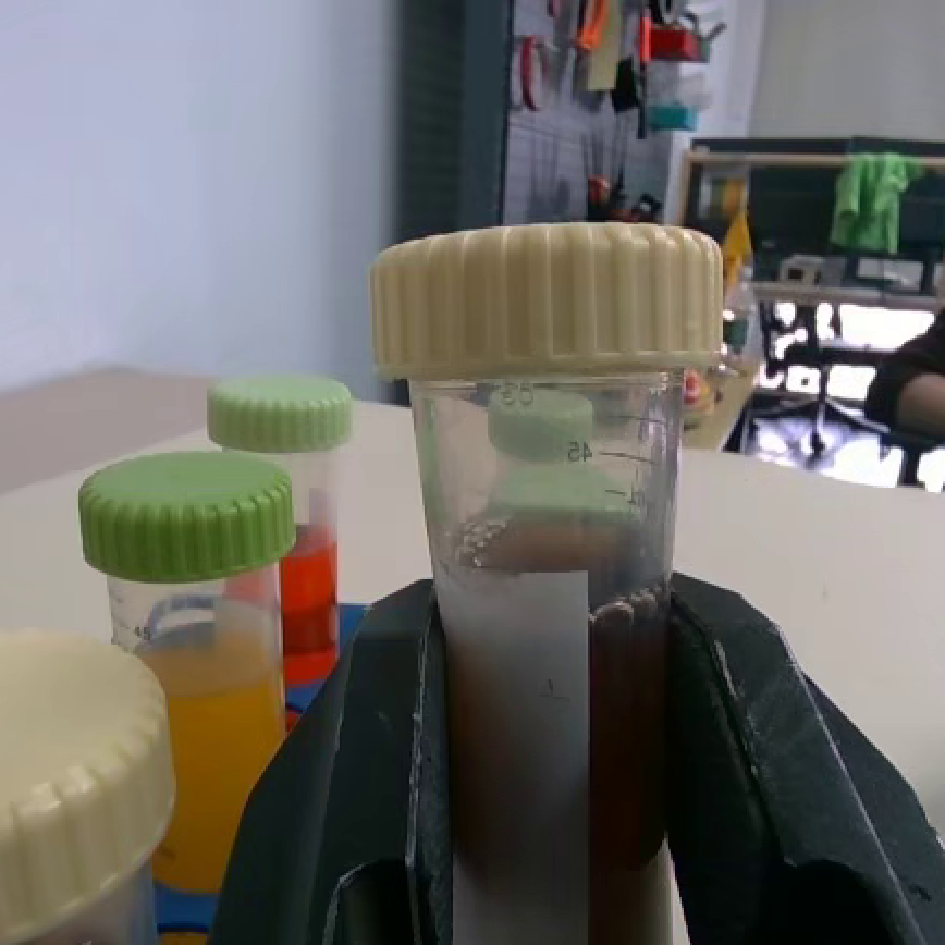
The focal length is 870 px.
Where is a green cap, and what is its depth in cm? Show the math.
Location: (207, 512)
Edge pixels: (80, 527), (293, 506)
Apparent span = sqrt((293 - 80)^2 + (527 - 506)^2) = 214 px
True span: about 3.2 cm
Distance = focal length * true span / apparent span = 870 * 3.2 / 214 = 13.0 cm
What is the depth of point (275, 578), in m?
0.14
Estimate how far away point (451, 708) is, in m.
0.08
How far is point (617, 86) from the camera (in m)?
1.37
